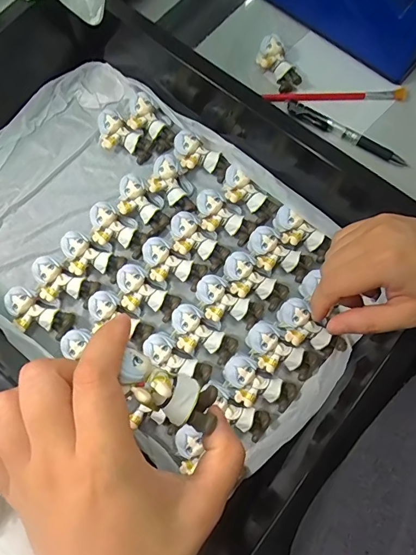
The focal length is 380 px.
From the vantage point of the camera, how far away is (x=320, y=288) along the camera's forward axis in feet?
0.813

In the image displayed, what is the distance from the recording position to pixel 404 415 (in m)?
0.237

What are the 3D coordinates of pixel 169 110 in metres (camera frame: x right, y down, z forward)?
(-0.040, -0.170, 0.392)

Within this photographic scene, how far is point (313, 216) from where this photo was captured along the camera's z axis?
0.362 meters

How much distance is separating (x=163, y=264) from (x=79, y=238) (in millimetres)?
80

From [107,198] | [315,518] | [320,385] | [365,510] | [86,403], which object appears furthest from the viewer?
[107,198]

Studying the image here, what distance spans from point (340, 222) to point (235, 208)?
0.330 ft

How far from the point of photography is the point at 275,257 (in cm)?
35.4

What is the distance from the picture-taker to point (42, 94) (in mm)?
406

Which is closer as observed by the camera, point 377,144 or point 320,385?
point 320,385

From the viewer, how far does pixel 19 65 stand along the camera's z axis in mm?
432

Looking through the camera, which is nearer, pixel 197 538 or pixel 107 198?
pixel 197 538

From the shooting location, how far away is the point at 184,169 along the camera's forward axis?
0.382m

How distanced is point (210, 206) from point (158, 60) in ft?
0.558

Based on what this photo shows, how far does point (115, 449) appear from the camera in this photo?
0.147 metres

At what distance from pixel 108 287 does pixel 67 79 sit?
0.233m

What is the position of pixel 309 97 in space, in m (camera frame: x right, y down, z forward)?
(0.111, -0.198, 0.422)

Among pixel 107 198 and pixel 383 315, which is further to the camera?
pixel 107 198

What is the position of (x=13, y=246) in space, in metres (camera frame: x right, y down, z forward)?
(-0.190, -0.030, 0.375)

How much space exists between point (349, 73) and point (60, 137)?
343 millimetres

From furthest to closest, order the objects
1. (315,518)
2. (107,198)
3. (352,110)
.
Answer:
(352,110)
(107,198)
(315,518)

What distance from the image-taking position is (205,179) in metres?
0.396

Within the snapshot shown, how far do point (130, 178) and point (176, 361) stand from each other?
7.01 inches
